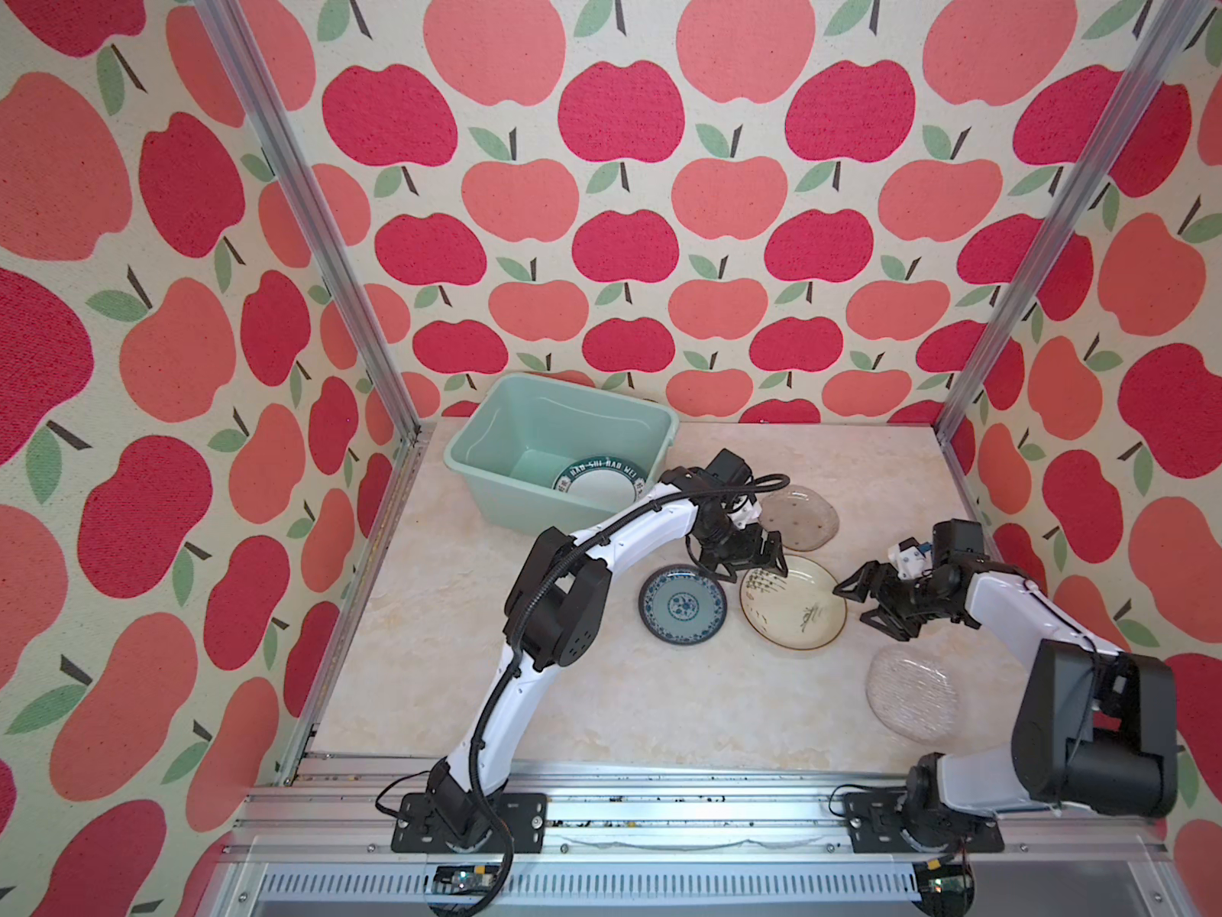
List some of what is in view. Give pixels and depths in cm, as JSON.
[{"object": "clear glass textured plate", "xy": [916, 694], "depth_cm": 86.9}]
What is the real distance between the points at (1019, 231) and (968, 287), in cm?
11.2
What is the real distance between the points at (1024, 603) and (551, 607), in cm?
48.6
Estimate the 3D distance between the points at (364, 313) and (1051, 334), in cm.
121.3
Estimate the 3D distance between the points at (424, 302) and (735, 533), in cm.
71.2
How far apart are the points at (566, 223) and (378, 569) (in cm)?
69.4
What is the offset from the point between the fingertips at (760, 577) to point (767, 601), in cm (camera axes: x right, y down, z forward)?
2.2, 4.8, 4.4
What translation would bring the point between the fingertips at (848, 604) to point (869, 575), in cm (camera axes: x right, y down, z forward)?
0.6, -6.0, -7.3
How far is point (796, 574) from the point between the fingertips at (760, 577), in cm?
10.4
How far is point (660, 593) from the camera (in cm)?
97.3
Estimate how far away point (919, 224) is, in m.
0.940
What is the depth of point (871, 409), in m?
1.245
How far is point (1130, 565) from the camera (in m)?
0.791
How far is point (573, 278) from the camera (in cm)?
101.7
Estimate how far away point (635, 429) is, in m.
1.041
